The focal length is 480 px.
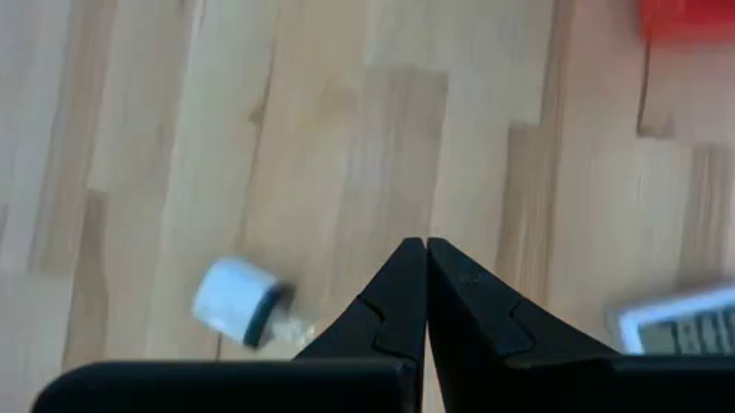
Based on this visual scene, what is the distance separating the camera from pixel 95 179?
0.258 metres

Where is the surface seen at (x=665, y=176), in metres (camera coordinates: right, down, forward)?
(0.136, -0.014, 0.210)

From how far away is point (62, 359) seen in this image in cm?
26.2

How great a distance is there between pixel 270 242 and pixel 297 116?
0.065 metres

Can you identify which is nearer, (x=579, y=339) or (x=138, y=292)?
(x=579, y=339)

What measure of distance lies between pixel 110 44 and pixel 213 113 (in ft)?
0.233

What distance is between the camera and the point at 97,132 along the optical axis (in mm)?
257

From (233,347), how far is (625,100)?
0.224 m

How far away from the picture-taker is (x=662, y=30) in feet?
0.647

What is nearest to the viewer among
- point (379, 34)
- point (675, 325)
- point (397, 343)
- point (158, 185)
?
point (397, 343)

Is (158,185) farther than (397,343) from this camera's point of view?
Yes

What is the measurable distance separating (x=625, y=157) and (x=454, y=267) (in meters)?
0.166

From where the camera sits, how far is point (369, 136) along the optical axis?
0.765 feet

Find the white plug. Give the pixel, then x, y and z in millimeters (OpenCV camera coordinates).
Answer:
(236,295), at (-58, 39, 215)

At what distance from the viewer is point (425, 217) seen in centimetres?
22.9

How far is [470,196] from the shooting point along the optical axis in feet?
0.739

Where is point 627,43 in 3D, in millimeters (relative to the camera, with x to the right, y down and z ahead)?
(121, -76, 212)

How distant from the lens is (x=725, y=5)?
0.663ft
